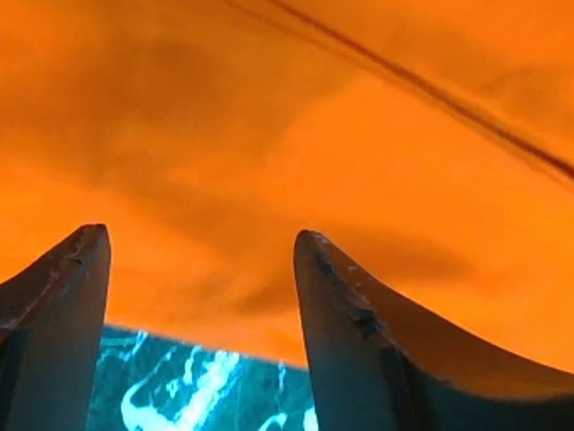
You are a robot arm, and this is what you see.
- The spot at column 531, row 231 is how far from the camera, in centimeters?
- 20.5 cm
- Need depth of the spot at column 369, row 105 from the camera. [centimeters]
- 17.0 cm
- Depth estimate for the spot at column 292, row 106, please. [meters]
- 0.167 m
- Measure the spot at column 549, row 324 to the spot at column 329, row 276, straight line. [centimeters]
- 13.8 cm
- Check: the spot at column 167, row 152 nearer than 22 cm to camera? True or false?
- True
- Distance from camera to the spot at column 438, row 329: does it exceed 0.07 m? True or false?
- True
